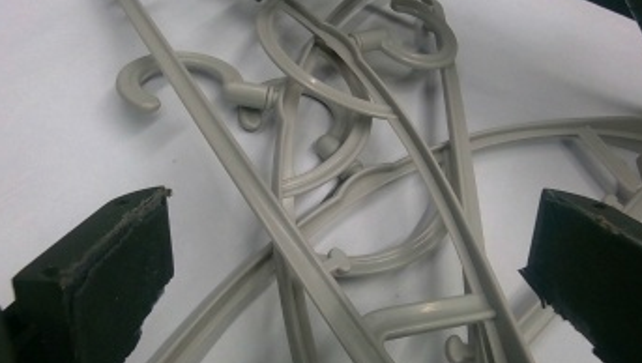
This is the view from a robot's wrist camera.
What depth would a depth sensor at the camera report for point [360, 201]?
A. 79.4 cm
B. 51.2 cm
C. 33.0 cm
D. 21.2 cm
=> D
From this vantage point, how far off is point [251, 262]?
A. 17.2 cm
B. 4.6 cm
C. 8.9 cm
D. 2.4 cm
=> A
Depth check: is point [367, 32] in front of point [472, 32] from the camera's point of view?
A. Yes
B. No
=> A
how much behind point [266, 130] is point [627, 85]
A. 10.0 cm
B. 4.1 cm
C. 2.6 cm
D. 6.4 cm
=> A
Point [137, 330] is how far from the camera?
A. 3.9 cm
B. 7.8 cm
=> B
